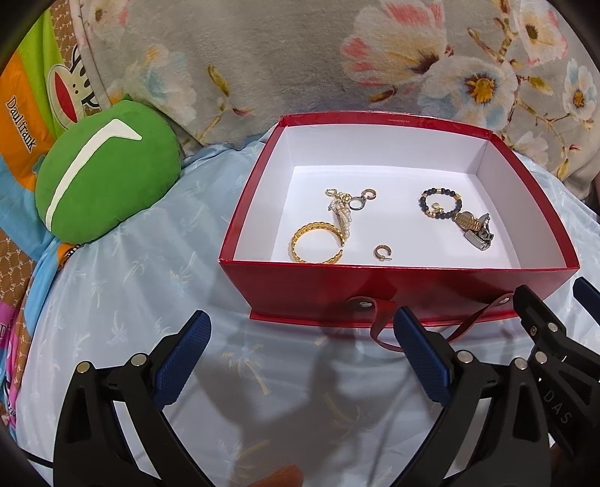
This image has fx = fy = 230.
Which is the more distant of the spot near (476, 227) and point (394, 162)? point (394, 162)
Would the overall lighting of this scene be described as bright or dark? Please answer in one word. Bright
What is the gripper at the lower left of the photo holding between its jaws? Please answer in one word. Nothing
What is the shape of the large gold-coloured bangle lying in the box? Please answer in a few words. A round ring
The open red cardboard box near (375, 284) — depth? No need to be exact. 5 in
